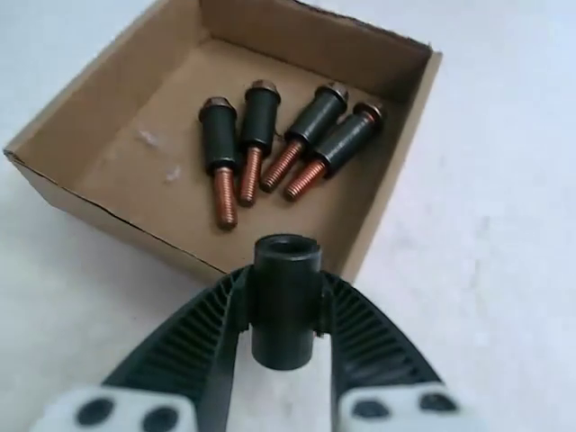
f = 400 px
Depth estimate for the black sleeve located at (x=285, y=297), please. Don't use digits.
=> twelve centimetres
Figure out whether the surface at (x=531, y=22) or the surface at (x=369, y=327) is nearer the camera.
=> the surface at (x=369, y=327)
Any idea how far the black sleeve located at (x=285, y=297) is from the surface at (x=552, y=314)? Don't use digits.
=> fifteen centimetres
